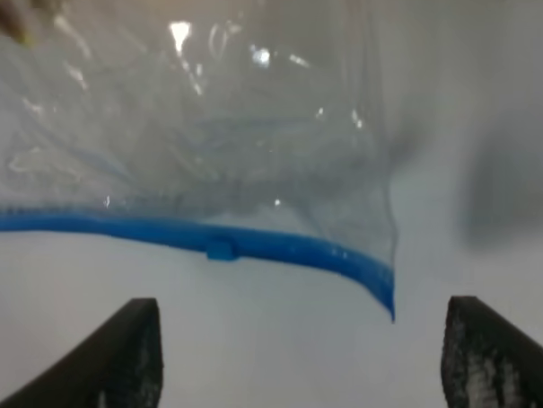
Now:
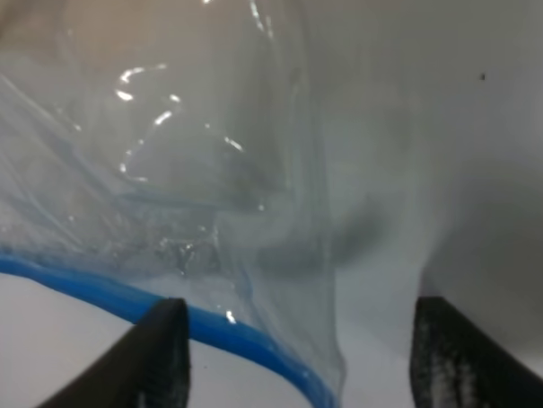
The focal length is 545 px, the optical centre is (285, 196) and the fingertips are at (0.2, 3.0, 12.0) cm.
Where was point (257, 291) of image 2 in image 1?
[315, 204]
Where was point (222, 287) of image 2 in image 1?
[283, 209]
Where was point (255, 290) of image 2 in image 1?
[313, 204]
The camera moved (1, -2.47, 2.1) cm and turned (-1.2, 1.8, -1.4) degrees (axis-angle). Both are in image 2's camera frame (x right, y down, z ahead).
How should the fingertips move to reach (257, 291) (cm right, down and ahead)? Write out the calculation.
In image 1: (315, 204)
Lens distortion: small
With the camera's turn undone = (315, 204) rotated by (1.2, -1.8, 1.4) degrees = (298, 193)
Disparity in y = 193 − 291 = -98 px
Pixels from centre = 193 − 196 = -3 px
Depth = (focal length × move down − pixels from centre × move ahead) ÷ disparity = (545 × (-2.47) − (-3) × 2.1) ÷ (-98) = (-1346.15 − (-6.3)) ÷ (-98) = -1339.85 ÷ (-98) = 13.7 cm
Right of the camera = (x − centre x) × depth ÷ focal length = (257 − 285) × 13.7 ÷ 545 = -0.7 cm
Down from the camera = (y − centre y) × depth ÷ focal length = (291 − 196) × 13.7 ÷ 545 = 2.4 cm
From the fingertips = (right, down, depth) − fingertips = (-0.7, 2.4, 13.7) − (0.2, 3.0, 12.0) = (-0.9, -0.6, 1.7) cm
Would the fingertips close on that exact spot? no
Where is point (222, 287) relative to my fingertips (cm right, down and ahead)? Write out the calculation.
In image 1: (283, 209)
Lens distortion: small
With the camera's turn undone = (283, 209) rotated by (1.2, -1.8, 1.4) degrees = (266, 197)
Disparity in y = 197 − 287 = -90 px
Pixels from centre = 197 − 196 = 1 px
Depth = (focal length × move down − pixels from centre × move ahead) ÷ disparity = (545 × (-2.47) − 1 × 2.1) ÷ (-90) = (-1346.15 − 2.1) ÷ (-90) = -1348.25 ÷ (-90) = 15.0 cm
Right of the camera = (x − centre x) × depth ÷ focal length = (222 − 285) × 15.0 ÷ 545 = -1.7 cm
Down from the camera = (y − centre y) × depth ÷ focal length = (287 − 196) × 15.0 ÷ 545 = 2.5 cm
From the fingertips = (right, down, depth) − fingertips = (-1.7, 2.5, 15.0) − (0.2, 3.0, 12.0) = (-1.9, -0.5, 3.0) cm
Would the fingertips close on that exact spot? no
